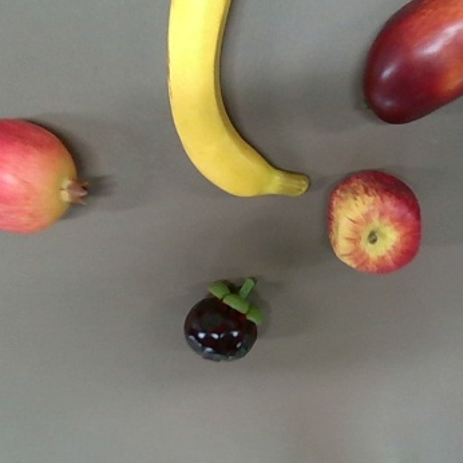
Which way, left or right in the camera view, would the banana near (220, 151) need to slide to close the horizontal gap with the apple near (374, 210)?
right
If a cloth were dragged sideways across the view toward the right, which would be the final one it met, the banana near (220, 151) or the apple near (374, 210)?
the apple
